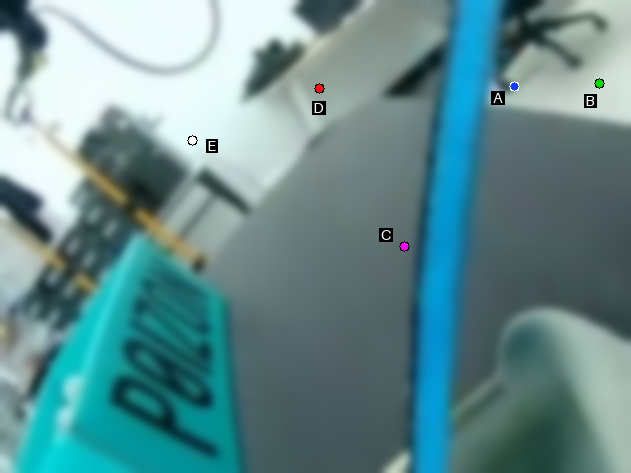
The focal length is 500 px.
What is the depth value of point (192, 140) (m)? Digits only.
3.00
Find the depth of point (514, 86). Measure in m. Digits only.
2.24
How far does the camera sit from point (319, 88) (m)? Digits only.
3.14
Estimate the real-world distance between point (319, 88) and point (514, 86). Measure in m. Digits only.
1.31
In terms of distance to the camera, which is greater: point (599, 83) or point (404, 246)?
point (599, 83)
